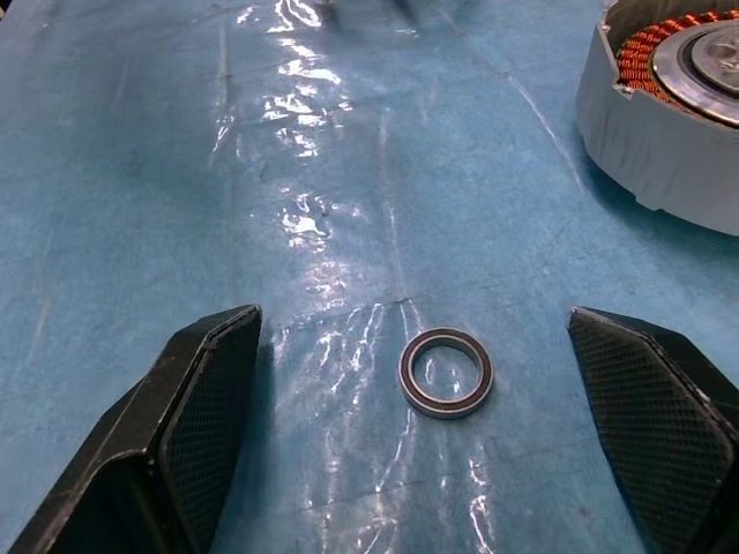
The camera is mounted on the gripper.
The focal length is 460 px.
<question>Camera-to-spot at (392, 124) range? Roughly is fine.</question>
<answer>Approximately 0.15 meters.</answer>
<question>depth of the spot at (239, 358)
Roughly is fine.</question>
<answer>About 0.08 meters.</answer>
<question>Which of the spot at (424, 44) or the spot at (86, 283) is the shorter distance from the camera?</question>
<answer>Looks like the spot at (86, 283).</answer>
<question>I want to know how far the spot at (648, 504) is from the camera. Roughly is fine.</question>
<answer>Roughly 0.07 meters.</answer>
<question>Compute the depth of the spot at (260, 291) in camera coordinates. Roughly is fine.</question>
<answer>It's 0.12 meters away.</answer>
